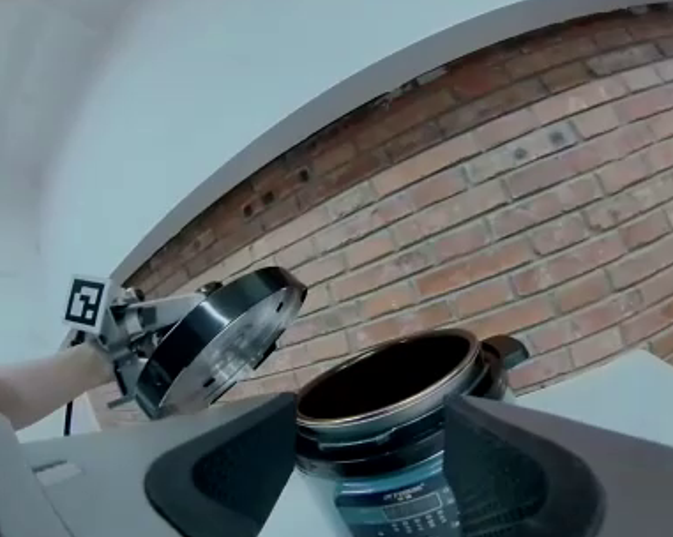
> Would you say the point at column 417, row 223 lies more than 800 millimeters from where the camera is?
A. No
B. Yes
A
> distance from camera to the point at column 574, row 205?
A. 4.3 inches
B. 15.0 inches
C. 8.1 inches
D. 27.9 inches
B
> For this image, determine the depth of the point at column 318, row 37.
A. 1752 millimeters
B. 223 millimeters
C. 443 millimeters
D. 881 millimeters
C
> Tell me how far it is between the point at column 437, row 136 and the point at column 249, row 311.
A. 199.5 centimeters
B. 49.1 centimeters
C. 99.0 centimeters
B
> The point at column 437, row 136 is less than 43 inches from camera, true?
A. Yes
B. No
A
